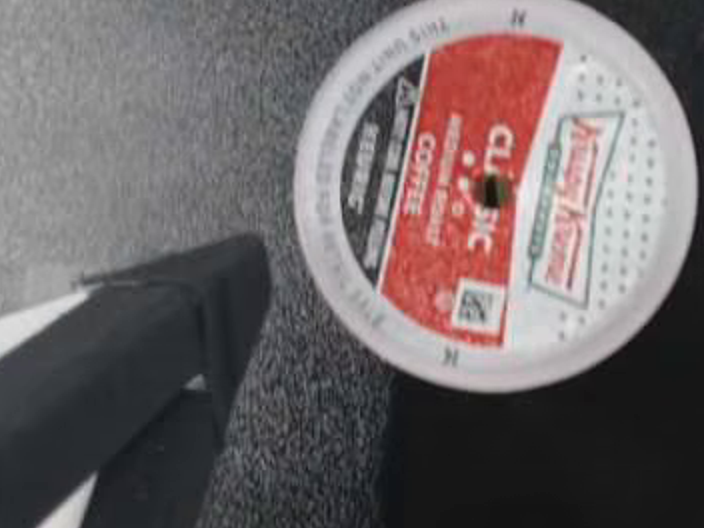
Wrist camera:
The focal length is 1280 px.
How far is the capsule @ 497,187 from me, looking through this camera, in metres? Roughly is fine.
0.16 metres

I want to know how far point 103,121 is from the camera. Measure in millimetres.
201 millimetres

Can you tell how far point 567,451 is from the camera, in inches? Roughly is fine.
7 inches

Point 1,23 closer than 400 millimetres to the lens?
yes

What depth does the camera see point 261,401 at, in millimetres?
195 millimetres

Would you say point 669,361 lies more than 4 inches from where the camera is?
yes

